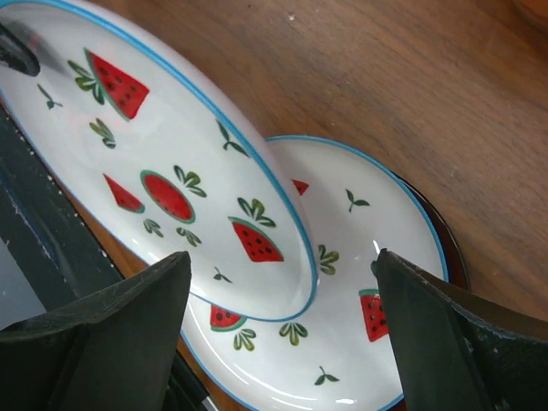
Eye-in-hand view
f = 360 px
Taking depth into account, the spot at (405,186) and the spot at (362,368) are 5.0 inches apart.
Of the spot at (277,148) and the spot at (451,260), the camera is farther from the spot at (277,148).
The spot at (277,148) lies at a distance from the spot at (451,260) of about 5.2 inches.
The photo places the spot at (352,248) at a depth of 9.6 inches.
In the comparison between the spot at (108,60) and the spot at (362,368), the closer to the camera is the spot at (108,60).
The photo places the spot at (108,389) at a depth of 3.2 inches.
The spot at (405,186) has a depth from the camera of 8.5 inches.
